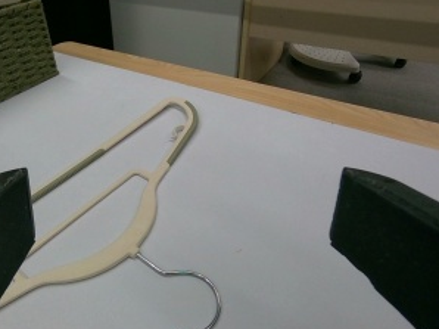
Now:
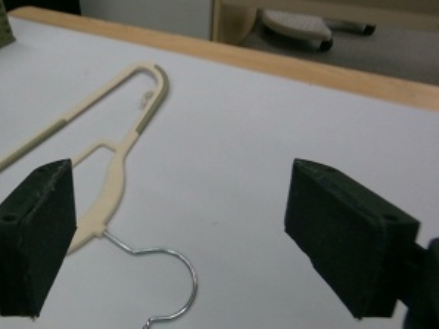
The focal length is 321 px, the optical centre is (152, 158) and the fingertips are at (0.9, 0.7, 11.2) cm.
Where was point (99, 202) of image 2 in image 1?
[133, 226]
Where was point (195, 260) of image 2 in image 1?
[219, 284]
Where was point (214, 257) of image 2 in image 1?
[237, 282]
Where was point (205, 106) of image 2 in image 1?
[232, 141]
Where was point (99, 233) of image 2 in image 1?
[133, 254]
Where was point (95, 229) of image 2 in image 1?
[129, 250]
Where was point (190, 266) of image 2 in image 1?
[215, 289]
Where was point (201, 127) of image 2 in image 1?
[227, 160]
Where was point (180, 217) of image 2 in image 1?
[207, 244]
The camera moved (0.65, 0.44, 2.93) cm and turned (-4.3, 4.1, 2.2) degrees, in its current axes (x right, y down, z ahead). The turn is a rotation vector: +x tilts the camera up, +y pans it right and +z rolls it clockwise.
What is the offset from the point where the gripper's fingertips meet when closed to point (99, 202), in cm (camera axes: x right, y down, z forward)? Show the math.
Same point in image 1: (133, 226)
Lens distortion: small
Corrected for the turn = (133, 226) rotated by (4.3, -4.1, -2.2) degrees = (112, 203)
Disparity in x = 112 - 99 = 13 px
Pixels from centre = 112 - 152 = -40 px
Depth = (focal length * move right - pixels from centre * move ahead) / disparity = (321 * 0.65 - (-40) * 2.93) / 13 = (208.65 - (-117.2)) / 13 = 325.85 / 13 = 25.1 cm
Right of the camera = (x - centre x) * depth / focal length = (99 - 152) * 25.1 / 321 = -4.1 cm
Down from the camera = (y - centre y) * depth / focal length = (202 - 158) * 25.1 / 321 = 3.4 cm
From the fingertips = (right, down, depth) - fingertips = (-4.1, 3.4, 25.1) - (0.9, 0.7, 11.2) = (-5.0, 2.7, 13.9) cm
Between the fingers? no
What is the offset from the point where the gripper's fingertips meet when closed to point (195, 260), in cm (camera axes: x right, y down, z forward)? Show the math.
Same point in image 1: (219, 284)
Lens distortion: small
Corrected for the turn = (219, 284) rotated by (4.3, -4.1, -2.2) degrees = (198, 253)
Disparity in y = 253 - 260 = -7 px, too small to triangulate
Depth: about 21.0 cm
Right of the camera = (x - centre x) * depth / focal length = (195 - 152) * 21.0 / 321 = 2.8 cm
Down from the camera = (y - centre y) * depth / focal length = (260 - 158) * 21.0 / 321 = 6.7 cm
From the fingertips = (right, down, depth) - fingertips = (2.8, 6.7, 21.0) - (0.9, 0.7, 11.2) = (1.9, 6.0, 9.8) cm
Between the fingers? no
